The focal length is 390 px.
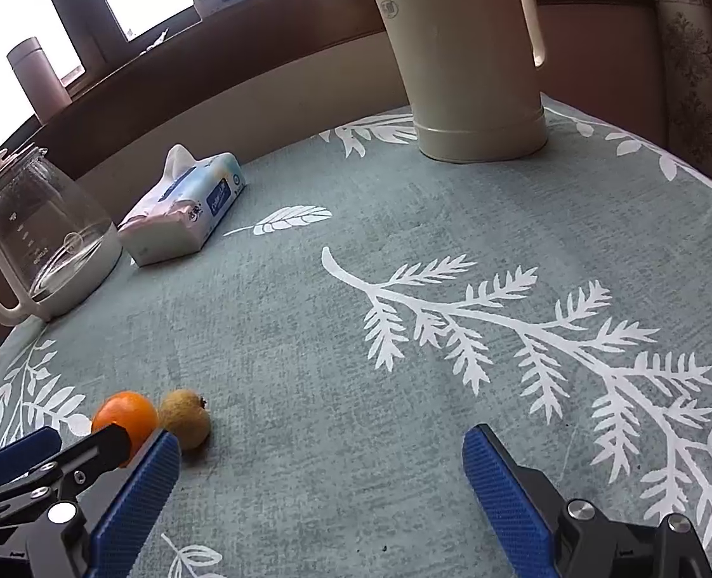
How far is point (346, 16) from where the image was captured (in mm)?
458

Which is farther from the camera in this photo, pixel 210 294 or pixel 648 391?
pixel 210 294

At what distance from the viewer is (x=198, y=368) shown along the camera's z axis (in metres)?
0.21

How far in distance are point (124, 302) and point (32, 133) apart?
56.7 cm

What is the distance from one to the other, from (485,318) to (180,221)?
266 millimetres

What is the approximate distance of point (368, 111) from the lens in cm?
53.4

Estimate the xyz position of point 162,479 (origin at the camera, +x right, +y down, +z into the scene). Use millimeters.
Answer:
(-54, 53, 90)

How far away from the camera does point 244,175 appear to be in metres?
0.45

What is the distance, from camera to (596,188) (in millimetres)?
226

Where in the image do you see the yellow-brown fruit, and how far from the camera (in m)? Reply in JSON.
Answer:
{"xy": [186, 417], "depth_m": 0.162}

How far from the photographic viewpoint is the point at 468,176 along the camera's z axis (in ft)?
0.92

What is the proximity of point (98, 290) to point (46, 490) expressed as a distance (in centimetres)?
34.5

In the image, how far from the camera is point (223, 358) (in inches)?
8.37

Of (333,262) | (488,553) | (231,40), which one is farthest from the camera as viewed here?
(231,40)

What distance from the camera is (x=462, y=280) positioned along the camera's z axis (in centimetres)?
20.1

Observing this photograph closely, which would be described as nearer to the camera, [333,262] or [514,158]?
[333,262]

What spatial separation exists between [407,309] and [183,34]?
0.51 m

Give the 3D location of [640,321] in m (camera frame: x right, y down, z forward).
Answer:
(0.132, 0.012, 0.145)
